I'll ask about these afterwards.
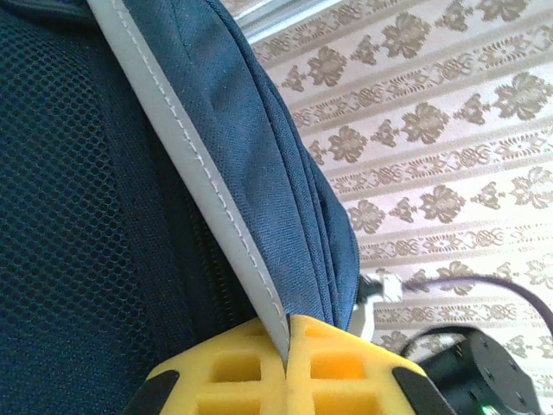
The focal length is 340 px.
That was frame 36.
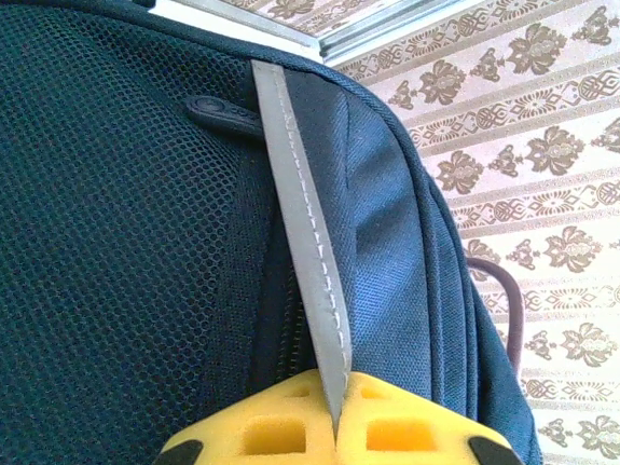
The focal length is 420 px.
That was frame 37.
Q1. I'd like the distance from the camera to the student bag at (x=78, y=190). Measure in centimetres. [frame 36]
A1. The camera is 8.4 centimetres from the student bag at (x=78, y=190).

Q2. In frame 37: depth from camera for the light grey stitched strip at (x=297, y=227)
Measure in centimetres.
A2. The light grey stitched strip at (x=297, y=227) sits about 9.0 centimetres away.

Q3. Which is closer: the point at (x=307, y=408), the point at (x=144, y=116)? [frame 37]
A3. The point at (x=307, y=408), it seems.

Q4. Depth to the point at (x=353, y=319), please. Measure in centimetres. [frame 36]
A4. Its depth is about 26.0 centimetres.

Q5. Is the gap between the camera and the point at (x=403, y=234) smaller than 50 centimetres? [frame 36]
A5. Nope

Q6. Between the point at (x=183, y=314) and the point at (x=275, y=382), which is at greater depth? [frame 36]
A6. The point at (x=183, y=314) lies farther out.

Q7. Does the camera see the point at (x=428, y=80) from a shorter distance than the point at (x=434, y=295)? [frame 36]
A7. Yep

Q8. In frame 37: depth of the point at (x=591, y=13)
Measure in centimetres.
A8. 52.3 centimetres or so.

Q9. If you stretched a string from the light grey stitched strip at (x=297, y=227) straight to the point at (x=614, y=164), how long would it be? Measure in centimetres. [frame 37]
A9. Estimated: 60.6 centimetres.

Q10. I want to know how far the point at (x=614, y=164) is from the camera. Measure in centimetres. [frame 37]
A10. The depth is 53.3 centimetres.

